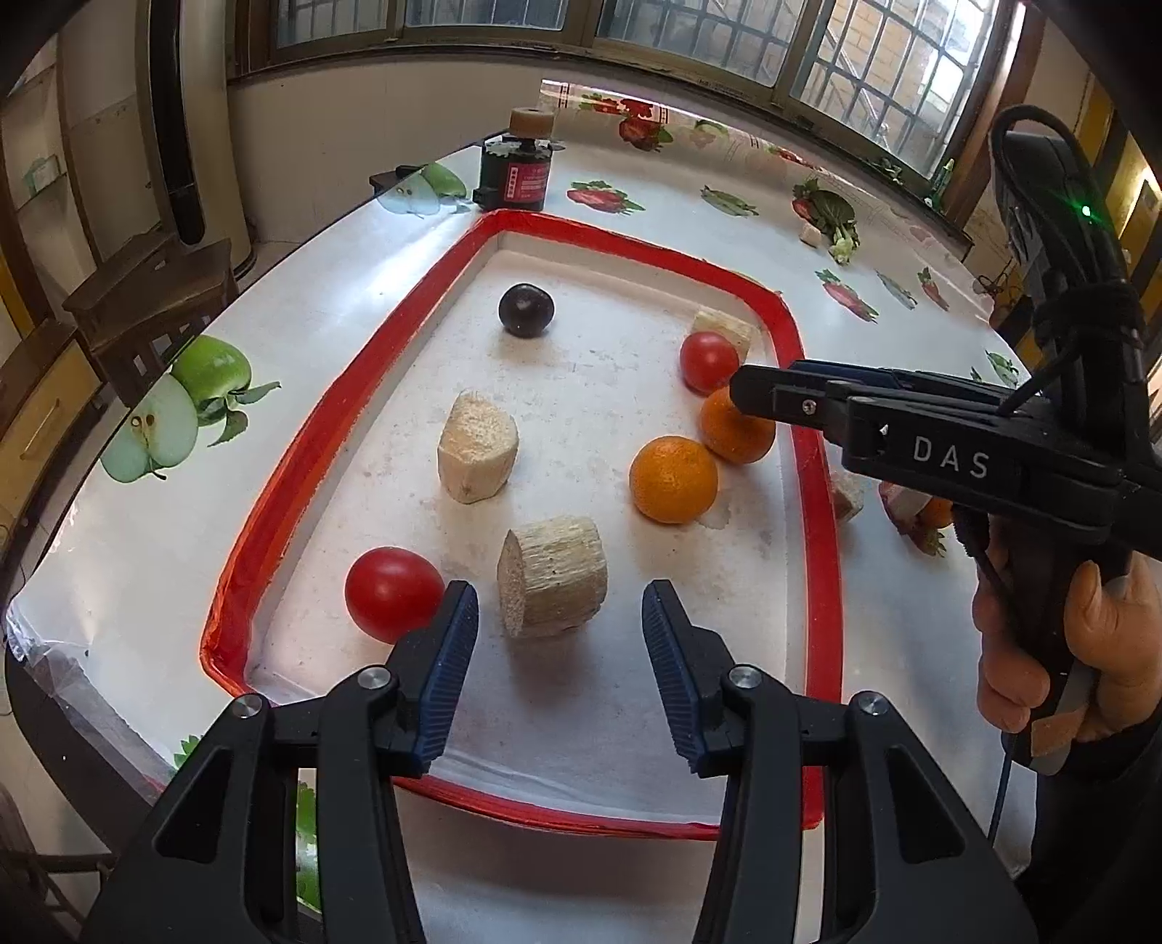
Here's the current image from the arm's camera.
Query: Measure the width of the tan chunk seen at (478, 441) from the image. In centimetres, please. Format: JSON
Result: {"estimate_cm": 2.7}
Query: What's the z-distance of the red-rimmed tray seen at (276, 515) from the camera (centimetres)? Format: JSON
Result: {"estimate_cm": 13.0}
